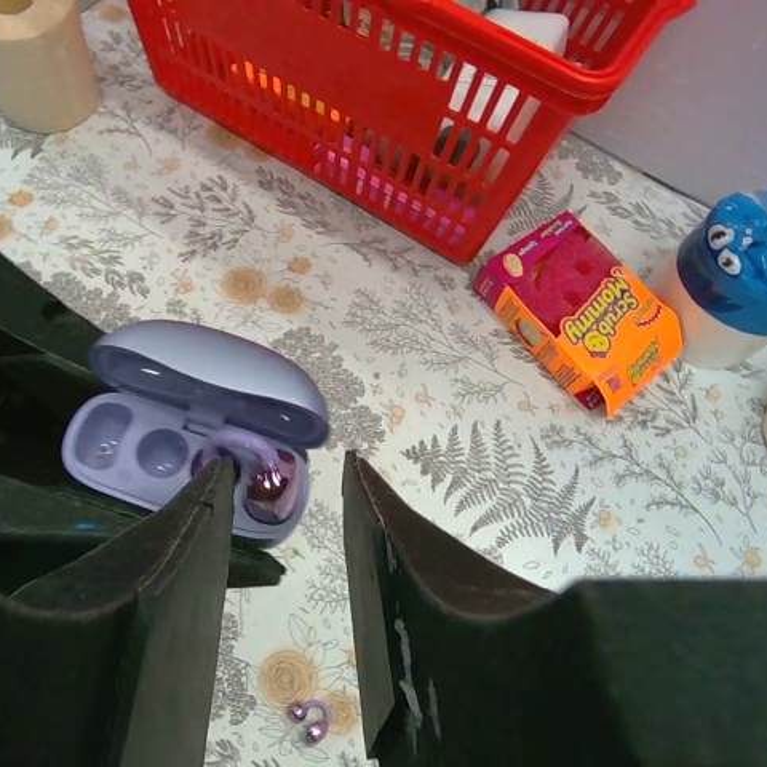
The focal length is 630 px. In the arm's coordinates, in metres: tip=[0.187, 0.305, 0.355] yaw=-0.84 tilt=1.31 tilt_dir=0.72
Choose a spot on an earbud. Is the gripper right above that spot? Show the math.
Earbud: at (272, 483)
Going straight down, the gripper lands at: (286, 478)
Error right in the picture: about -0.004 m
Error up in the picture: about -0.002 m
Picture right, in the arm's axes = (cos(yaw), sin(yaw)) = (cos(-0.84), sin(-0.84)) = (0.667, -0.745)
Picture up, in the arm's axes = (-sin(yaw), cos(yaw)) = (0.745, 0.667)
Move = error right * picture right + error up * picture up = -0.004 * (0.667, -0.745) + (-0.002) * (0.745, 0.667) = (-0.004, 0.002) m
Goal = tip + move = (0.187, 0.305) + (-0.004, 0.002) = (0.183, 0.307) m
Length of the move = sqrt((-0.004)^2 + 0.002^2) = 0.004 m
Lined up (within 0.02 m)? 0.004 < 0.02, so yes
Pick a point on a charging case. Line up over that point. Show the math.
Charging case: at (184, 379)
Going straight down, the gripper lands at: (286, 478)
Error right in the picture: about -0.026 m
Error up in the picture: about 0.022 m
Picture right, in the arm's axes = (cos(yaw), sin(yaw)) = (cos(-0.84), sin(-0.84)) = (0.667, -0.745)
Picture up, in the arm's axes = (-sin(yaw), cos(yaw)) = (0.745, 0.667)
Move = error right * picture right + error up * picture up = -0.026 * (0.667, -0.745) + 0.022 * (0.745, 0.667) = (-0.001, 0.034) m
Goal = tip + move = (0.187, 0.305) + (-0.001, 0.034) = (0.186, 0.339) m
Length of the move = sqrt((-0.001)^2 + 0.034^2) = 0.034 m
Lined up to begin with (within 0.02 m)? 0.034 >= 0.02, so no
